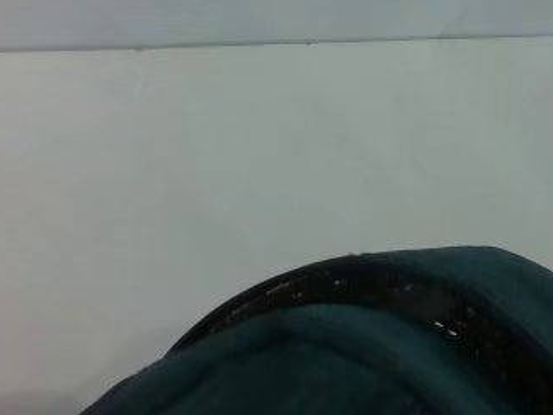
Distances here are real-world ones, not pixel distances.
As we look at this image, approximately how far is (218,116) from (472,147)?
0.204 m

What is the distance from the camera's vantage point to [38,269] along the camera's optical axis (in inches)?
16.13

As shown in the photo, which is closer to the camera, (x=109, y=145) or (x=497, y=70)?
(x=109, y=145)

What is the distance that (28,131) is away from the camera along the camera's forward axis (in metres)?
0.453

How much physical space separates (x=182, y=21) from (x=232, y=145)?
0.227 feet

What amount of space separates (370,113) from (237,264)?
18.4 cm

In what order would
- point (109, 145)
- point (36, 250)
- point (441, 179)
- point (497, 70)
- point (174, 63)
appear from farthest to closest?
1. point (497, 70)
2. point (441, 179)
3. point (174, 63)
4. point (109, 145)
5. point (36, 250)

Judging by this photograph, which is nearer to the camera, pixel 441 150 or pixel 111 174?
pixel 111 174

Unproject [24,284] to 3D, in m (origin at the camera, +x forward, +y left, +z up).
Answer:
(0.401, 0.096, -0.029)

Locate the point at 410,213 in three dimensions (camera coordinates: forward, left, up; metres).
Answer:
(0.579, -0.076, -0.003)

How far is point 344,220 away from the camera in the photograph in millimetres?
540

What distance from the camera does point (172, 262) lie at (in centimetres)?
45.2

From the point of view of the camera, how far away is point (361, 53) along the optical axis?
0.660 metres

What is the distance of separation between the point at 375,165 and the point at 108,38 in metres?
0.170

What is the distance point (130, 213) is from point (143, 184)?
2.1cm

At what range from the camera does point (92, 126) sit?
0.478 m

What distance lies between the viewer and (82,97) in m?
0.487

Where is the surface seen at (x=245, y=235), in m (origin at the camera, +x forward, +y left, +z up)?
(0.490, 0.014, -0.013)

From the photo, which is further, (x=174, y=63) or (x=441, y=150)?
(x=441, y=150)

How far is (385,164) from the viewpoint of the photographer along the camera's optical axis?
596mm

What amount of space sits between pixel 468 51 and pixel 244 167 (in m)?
0.293

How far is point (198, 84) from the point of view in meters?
0.543

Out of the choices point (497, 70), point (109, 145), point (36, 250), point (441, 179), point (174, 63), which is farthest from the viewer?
point (497, 70)
